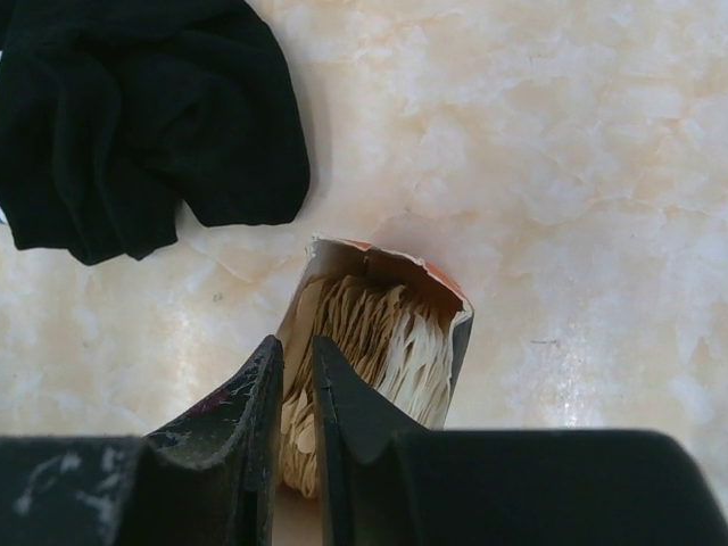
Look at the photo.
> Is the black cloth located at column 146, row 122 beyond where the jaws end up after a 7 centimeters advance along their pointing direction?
yes
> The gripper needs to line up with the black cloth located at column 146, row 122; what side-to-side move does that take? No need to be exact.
3 inches to the left
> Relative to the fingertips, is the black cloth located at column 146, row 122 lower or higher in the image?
higher
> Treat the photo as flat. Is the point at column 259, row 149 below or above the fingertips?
above
